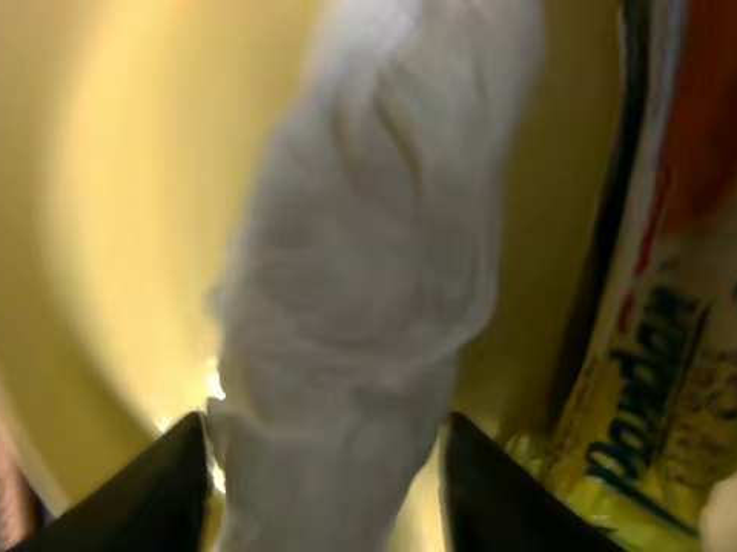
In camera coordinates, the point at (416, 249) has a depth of 3.7 inches.
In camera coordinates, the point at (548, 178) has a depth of 3.9 inches.
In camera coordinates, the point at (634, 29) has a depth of 3.6 inches.
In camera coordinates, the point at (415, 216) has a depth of 3.6 inches.
